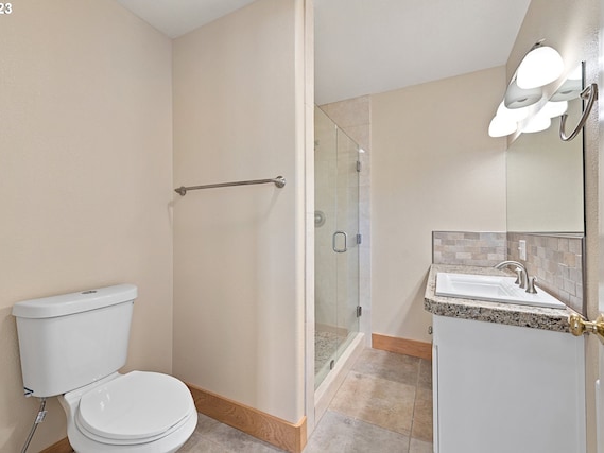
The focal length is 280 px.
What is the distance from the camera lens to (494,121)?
6.11 feet

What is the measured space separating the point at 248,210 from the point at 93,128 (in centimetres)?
88

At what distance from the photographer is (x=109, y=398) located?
1.13m

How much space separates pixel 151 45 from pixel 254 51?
704mm

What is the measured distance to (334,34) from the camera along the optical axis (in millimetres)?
1739

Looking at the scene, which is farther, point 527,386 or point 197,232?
point 197,232

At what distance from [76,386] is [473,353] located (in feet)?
5.33

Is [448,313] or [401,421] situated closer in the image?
[448,313]

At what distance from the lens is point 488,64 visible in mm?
2024

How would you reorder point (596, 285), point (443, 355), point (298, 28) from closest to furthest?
point (596, 285)
point (443, 355)
point (298, 28)

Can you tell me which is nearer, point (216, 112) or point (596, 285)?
point (596, 285)

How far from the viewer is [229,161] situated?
5.13ft

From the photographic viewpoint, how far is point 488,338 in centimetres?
102

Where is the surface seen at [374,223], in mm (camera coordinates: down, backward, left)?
(-29, -2490, -655)

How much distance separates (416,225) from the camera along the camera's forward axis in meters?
2.32

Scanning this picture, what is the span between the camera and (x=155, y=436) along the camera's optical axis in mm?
947

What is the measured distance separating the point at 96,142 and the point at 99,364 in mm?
1078

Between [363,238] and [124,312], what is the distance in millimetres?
1881

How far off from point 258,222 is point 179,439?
3.10 feet

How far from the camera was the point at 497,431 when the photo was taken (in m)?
1.02

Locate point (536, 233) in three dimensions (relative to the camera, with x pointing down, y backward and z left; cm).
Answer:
(4, -146, -125)

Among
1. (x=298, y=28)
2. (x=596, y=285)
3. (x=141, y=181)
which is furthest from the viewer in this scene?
(x=141, y=181)

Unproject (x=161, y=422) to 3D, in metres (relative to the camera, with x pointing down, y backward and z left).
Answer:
(0.70, -0.99, 0.50)
